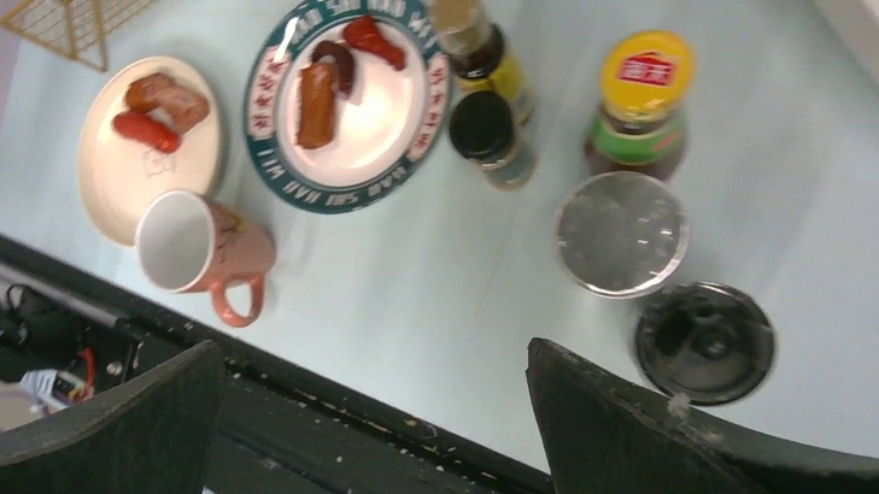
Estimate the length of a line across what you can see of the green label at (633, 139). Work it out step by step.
Physical size ≈ 4.2 cm
Endpoints: (592, 140), (684, 138)
Apparent size = sqrt((684 - 592)^2 + (140 - 138)^2) = 92 px
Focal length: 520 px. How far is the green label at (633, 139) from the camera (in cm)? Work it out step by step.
Depth = focal length * physical size / apparent size = 520 * 4.2 / 92 = 23.7 cm
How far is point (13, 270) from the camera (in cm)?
65.2
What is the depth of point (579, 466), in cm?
11.2
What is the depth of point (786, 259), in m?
0.329
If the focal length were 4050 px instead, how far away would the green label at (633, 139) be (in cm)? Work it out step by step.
Depth = focal length * physical size / apparent size = 4050 * 4.2 / 92 = 184.9 cm
